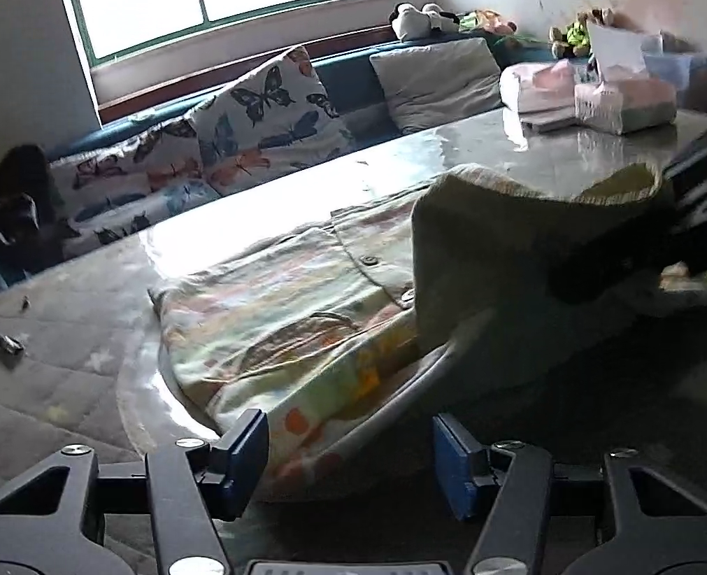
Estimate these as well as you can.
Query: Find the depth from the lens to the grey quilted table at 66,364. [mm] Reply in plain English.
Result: Depth: 358 millimetres.
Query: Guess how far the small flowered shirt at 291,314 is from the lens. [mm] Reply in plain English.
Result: It's about 354 millimetres away.
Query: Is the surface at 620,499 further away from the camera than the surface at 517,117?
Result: Nope.
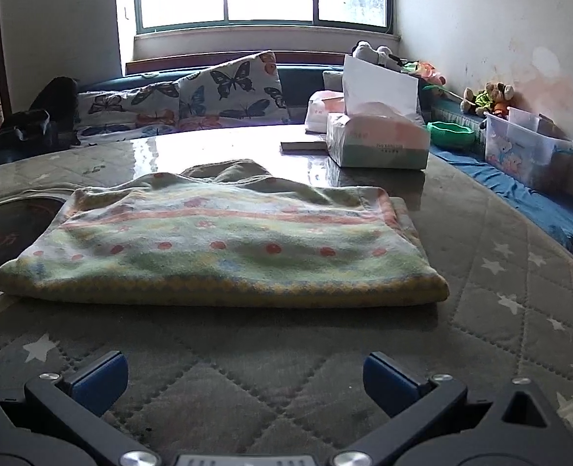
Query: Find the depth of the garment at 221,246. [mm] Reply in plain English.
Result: Depth: 235 millimetres.
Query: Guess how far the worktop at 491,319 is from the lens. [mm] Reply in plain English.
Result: It's about 215 millimetres away.
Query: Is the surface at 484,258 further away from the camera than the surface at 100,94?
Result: Nope.
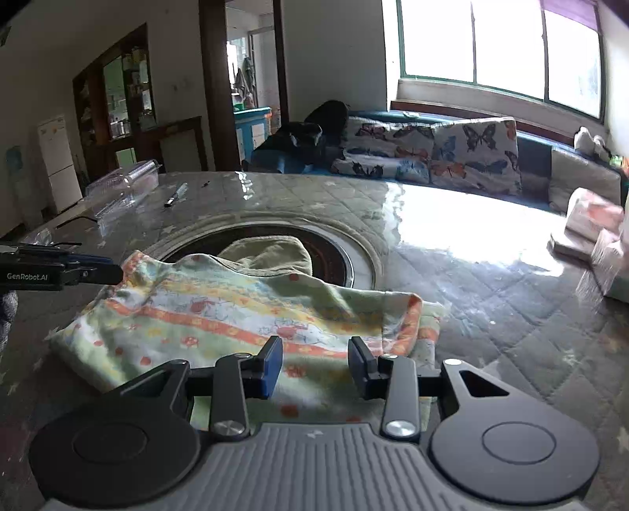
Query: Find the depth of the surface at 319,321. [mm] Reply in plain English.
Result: Depth: 222 millimetres.
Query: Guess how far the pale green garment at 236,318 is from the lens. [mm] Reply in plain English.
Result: It's about 215 millimetres away.
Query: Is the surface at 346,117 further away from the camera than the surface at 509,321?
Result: Yep.
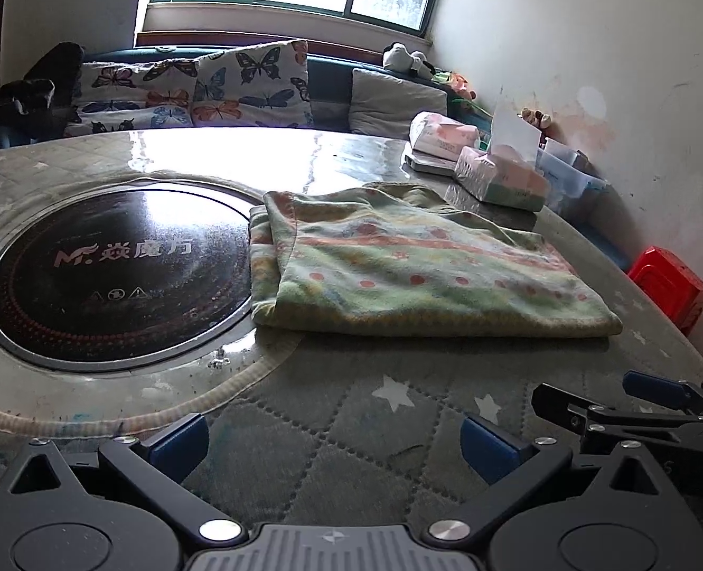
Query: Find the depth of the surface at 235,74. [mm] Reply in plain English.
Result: Depth: 1631 millimetres.
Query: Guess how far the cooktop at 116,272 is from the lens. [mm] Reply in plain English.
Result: It's about 246 millimetres away.
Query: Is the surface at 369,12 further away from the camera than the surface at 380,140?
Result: Yep.
